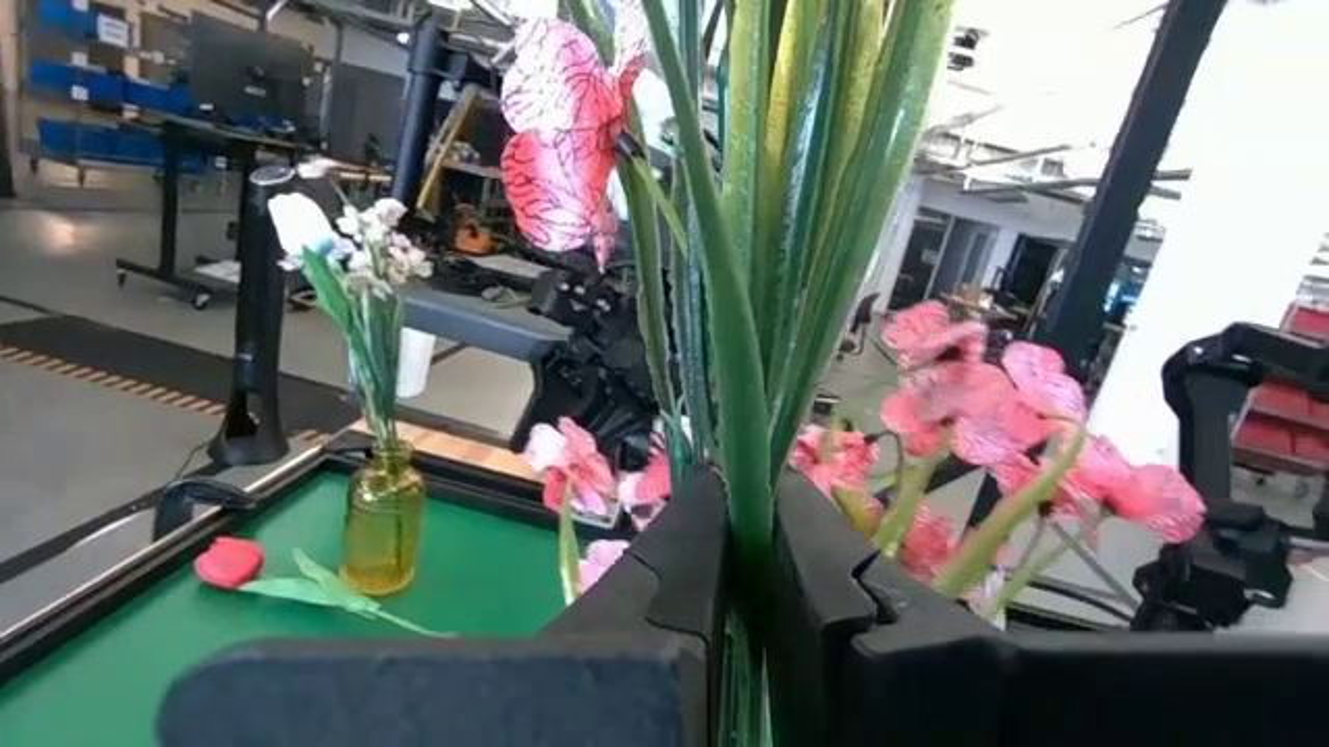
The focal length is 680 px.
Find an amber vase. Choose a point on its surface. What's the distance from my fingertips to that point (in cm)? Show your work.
Where the fingertips would meet: pixel (733, 497), depth ≈ 11.0 cm
Amber vase: pixel (385, 501), depth ≈ 56.0 cm
Forward = object depth - fingertip depth = 56.0 - 11.0 = 45.0 cm
Right of the fingertips ≈ -24.8 cm
Down from the fingertips ≈ 8.2 cm
Straight-line distance = √(forward² + right² + down²) = √(45.0² + (-24.8)² + 8.2²) = 52.0 cm
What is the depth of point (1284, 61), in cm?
325.2
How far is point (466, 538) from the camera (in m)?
0.694
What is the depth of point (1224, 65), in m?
3.428
